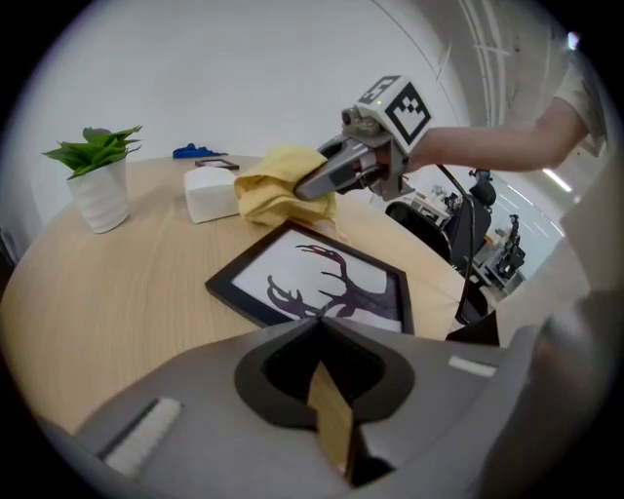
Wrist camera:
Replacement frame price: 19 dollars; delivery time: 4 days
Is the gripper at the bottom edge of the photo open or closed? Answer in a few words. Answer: Closed, tips together
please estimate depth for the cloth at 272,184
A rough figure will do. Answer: About 16 centimetres
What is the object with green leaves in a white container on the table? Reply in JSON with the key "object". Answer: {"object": "potted plant"}
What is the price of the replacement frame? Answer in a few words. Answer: 19 dollars
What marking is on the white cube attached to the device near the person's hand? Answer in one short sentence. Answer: It has black and white square marker patterns on it.
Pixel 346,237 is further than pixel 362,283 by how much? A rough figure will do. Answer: About 9 centimetres
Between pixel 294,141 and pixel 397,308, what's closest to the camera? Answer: Pixel 397,308
